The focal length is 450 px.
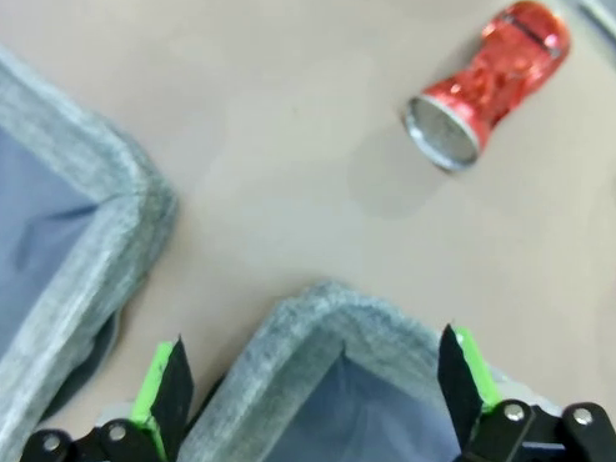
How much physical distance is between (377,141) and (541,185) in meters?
0.121

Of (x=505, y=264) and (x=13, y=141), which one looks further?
(x=505, y=264)

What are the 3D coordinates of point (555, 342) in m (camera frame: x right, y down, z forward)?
(0.171, 0.077, 0.279)

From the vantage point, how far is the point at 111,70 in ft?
0.812

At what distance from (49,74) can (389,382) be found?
0.277 metres

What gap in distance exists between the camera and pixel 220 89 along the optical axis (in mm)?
257

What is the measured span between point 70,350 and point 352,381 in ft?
0.493

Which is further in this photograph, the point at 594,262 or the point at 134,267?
the point at 594,262

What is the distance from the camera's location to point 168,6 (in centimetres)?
25.5

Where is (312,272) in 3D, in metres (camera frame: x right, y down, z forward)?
(0.003, 0.024, 0.257)

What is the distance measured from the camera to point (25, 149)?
0.757 ft

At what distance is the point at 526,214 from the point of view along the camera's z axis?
282 mm

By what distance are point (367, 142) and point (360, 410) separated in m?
0.156

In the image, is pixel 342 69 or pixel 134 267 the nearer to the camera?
pixel 134 267

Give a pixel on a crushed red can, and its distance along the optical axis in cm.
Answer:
(489, 80), 23.2 cm

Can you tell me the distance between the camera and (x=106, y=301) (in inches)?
7.61

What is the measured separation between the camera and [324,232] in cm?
26.0

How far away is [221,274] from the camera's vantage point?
25.0 cm
